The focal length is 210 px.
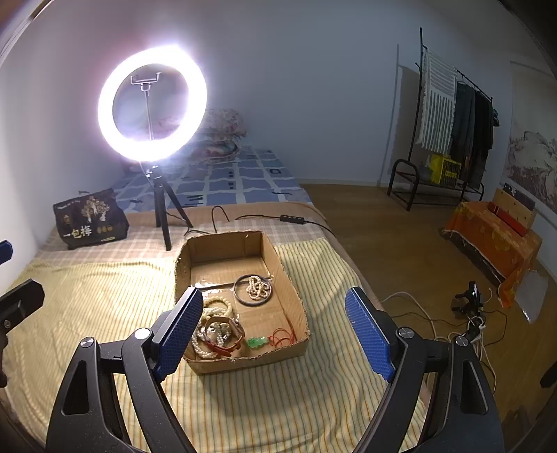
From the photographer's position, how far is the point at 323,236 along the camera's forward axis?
551 millimetres

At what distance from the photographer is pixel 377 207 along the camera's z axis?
1568 mm

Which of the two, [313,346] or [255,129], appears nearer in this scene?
[313,346]

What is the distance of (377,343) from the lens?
0.236 feet

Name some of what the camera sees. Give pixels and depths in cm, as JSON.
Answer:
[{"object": "wall", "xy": [296, 87], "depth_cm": 142.3}]

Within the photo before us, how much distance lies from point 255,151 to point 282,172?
54.3cm

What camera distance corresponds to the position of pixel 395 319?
0.695 m

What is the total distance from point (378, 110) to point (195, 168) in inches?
66.09

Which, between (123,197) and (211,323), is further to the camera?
(123,197)

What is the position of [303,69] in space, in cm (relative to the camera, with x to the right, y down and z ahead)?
(23.5, -128.6, 133.7)

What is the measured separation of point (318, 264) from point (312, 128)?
5.049 feet

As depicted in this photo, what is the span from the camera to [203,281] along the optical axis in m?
0.388

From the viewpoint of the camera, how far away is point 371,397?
0.691ft

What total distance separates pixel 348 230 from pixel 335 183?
0.843 meters

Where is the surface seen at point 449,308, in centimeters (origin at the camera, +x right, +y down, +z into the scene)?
(82.5, 36.1, 70.3)

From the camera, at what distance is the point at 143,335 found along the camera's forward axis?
0.068m

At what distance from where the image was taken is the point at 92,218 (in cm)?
43.4

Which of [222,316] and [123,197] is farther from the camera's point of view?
[123,197]
